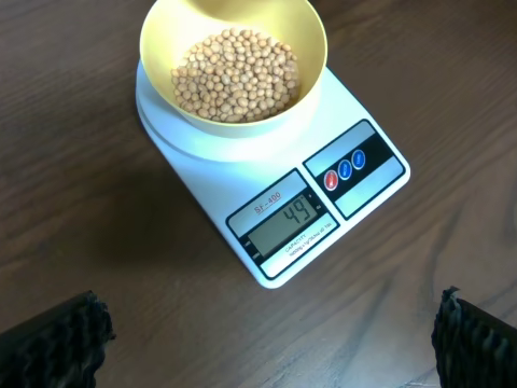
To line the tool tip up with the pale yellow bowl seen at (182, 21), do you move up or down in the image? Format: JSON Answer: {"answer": "up"}
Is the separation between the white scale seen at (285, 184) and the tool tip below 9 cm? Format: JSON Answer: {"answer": false}
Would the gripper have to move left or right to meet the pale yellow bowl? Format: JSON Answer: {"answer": "left"}
